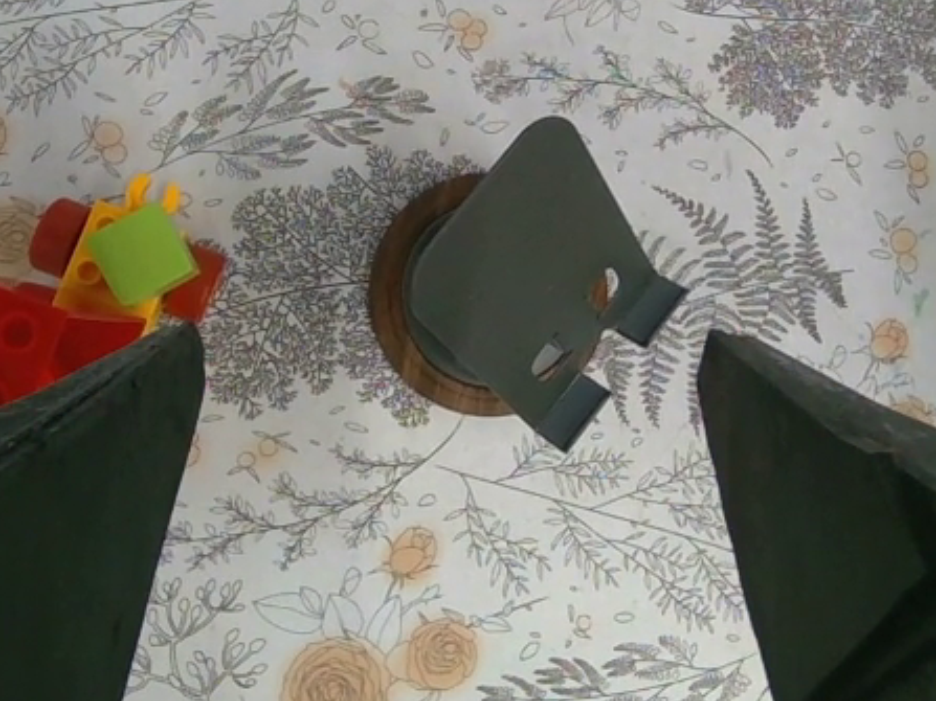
**Question:** Along the approach axis, how far is the green block ahead of the jaws?
**Answer:** 9.3 centimeters

**Question:** left or right of the jaws: the green block
**Answer:** left

